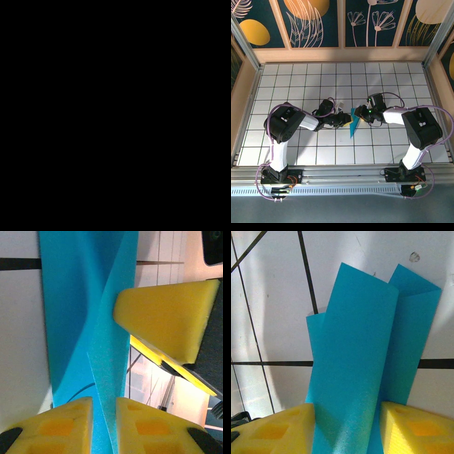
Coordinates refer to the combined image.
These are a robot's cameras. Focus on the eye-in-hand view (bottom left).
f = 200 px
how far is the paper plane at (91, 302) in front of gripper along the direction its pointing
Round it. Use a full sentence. Looking down the gripper's axis, the fingertips are behind the paper plane at (91, 302) by 0.04 meters.
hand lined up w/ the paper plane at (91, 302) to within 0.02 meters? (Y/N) N
